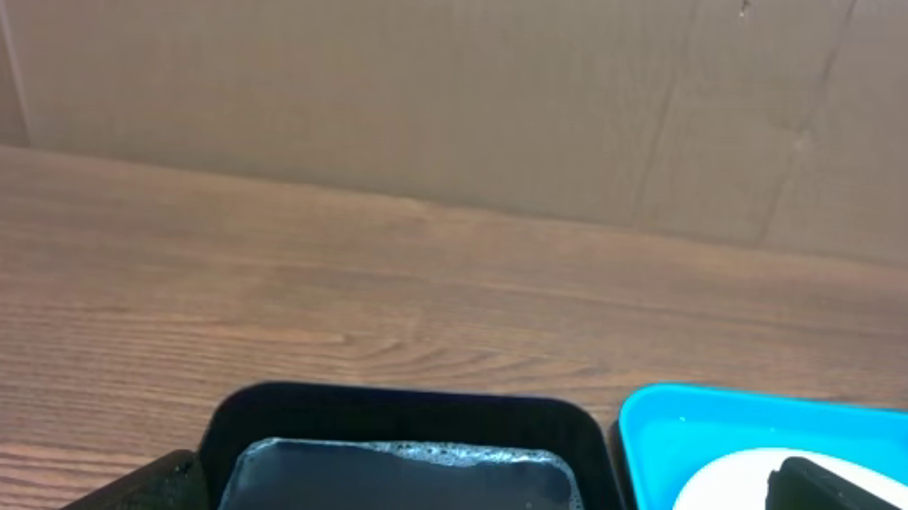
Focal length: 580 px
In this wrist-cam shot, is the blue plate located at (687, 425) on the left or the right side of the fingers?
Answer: Confirmed: right.
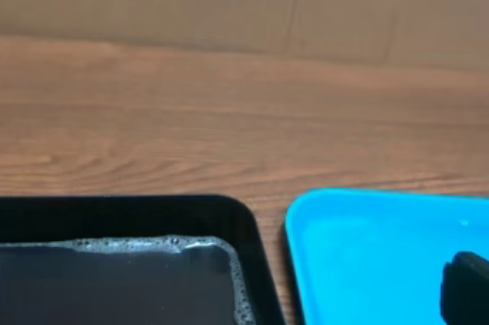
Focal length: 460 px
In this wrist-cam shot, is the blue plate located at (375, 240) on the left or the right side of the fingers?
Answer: Confirmed: right.
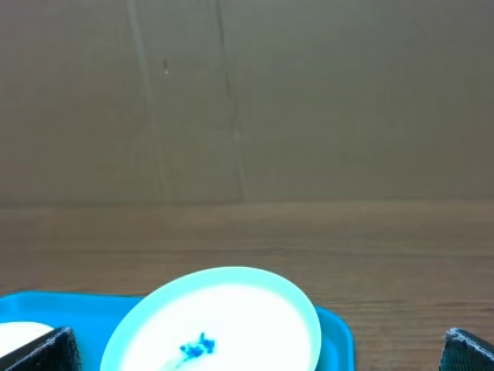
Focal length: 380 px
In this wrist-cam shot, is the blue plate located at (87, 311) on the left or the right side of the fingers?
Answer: Confirmed: left.
